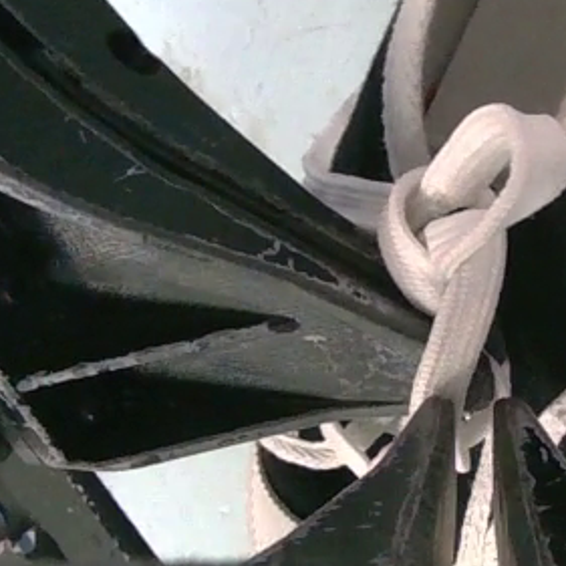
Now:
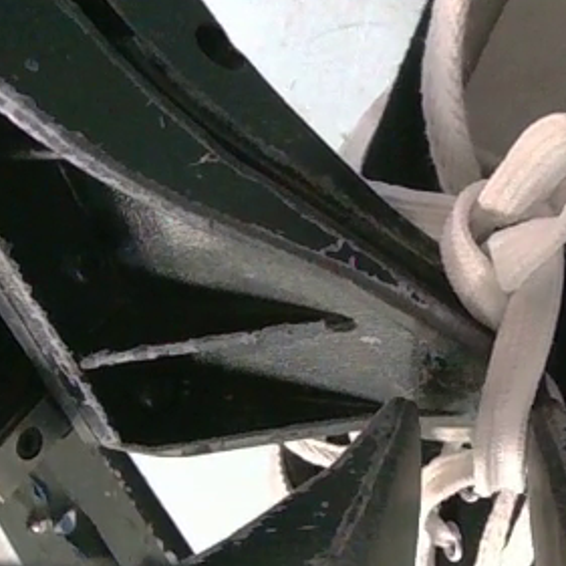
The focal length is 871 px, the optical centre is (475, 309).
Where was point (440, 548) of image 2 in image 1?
hidden
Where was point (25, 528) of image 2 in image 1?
out of view
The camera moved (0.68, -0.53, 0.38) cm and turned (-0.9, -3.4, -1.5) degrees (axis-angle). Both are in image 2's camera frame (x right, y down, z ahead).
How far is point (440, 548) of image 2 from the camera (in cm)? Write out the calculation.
Match in image 1: hidden, so can't triangulate
Estimated depth ≈ 18.6 cm
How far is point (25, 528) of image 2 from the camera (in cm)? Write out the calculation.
Match in image 1: out of view, so can't triangulate
Estimated depth ≈ 42.0 cm
